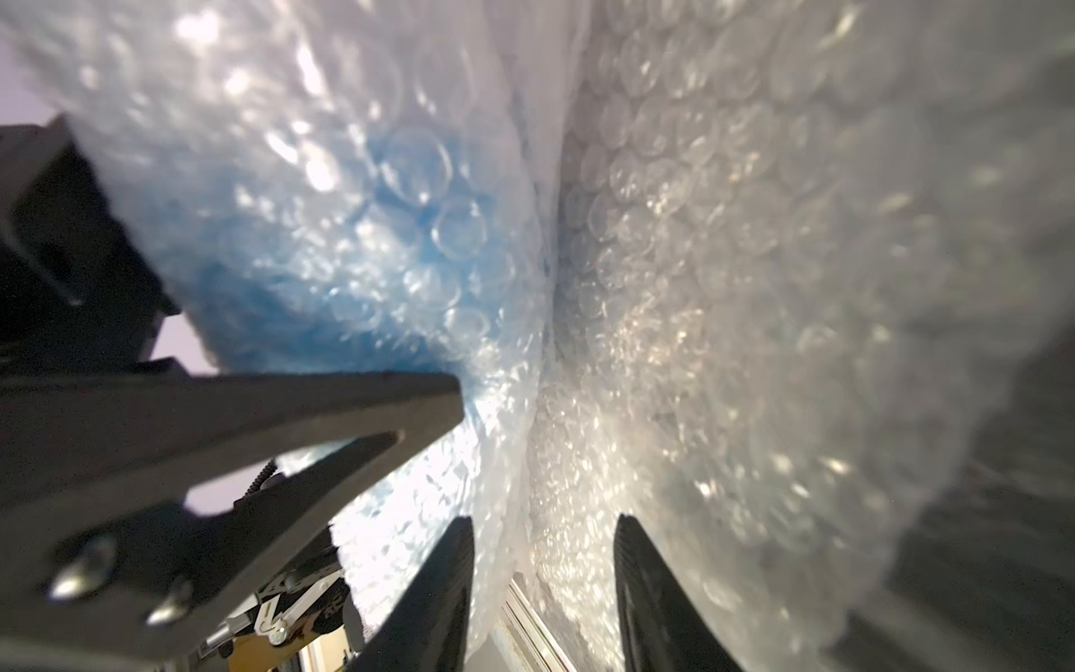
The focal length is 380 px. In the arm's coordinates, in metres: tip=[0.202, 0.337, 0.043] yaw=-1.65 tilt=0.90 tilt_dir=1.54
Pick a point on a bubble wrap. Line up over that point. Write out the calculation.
Bubble wrap: pixel (819, 187)
Where the gripper would land: (627, 475)
Gap right in the picture ≈ 0.026 m
Gap up in the picture ≈ 0.080 m
Picture right, in the arm's axes = (cos(yaw), sin(yaw)) = (cos(-1.65), sin(-1.65)) = (-0.079, -0.997)
Picture up, in the arm's axes = (-sin(yaw), cos(yaw)) = (0.997, -0.079)
Move = gap right × picture right + gap up × picture up = 0.026 × (-0.079, -0.997) + 0.080 × (0.997, -0.079) = (0.078, -0.032) m
Target = tip + move = (0.202, 0.337) + (0.078, -0.032) = (0.280, 0.305) m
Distance to move = √(0.078² + (-0.032)²) = 0.084 m
Lined up before moving (within 0.02 m)? 0.084 ≥ 0.02, so no
